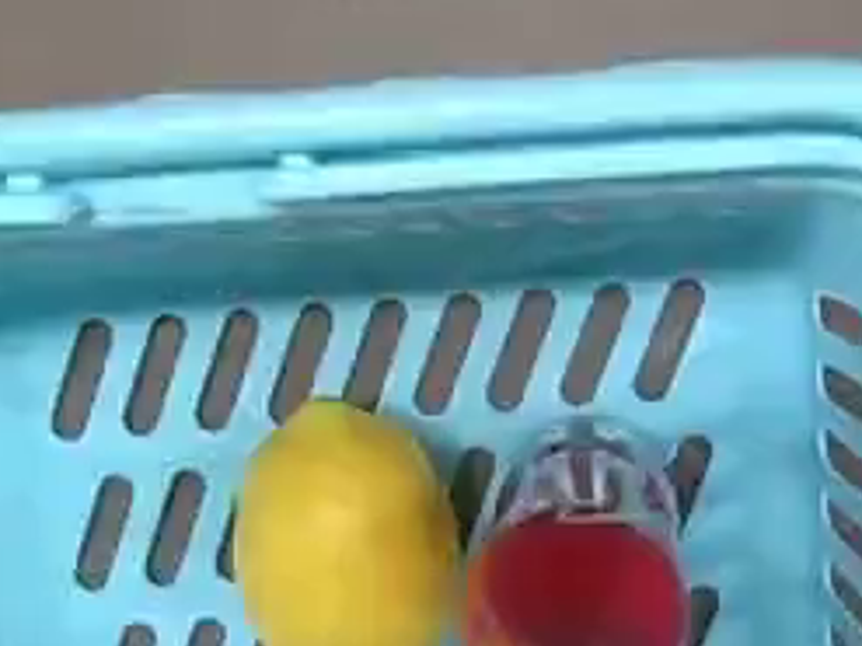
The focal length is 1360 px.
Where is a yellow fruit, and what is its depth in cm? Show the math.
Location: (347, 542)
Edge pixels: (238, 584), (448, 510)
Size in pixels = √((448 - 238)² + (584 - 510)²) = 223 px
Real size ≈ 6.0 cm
Depth = focal length · real size / size in pixels = 1360 · 6.0 / 223 = 36.6 cm
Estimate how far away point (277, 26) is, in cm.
38.2
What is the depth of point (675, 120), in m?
0.213
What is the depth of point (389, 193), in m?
0.222
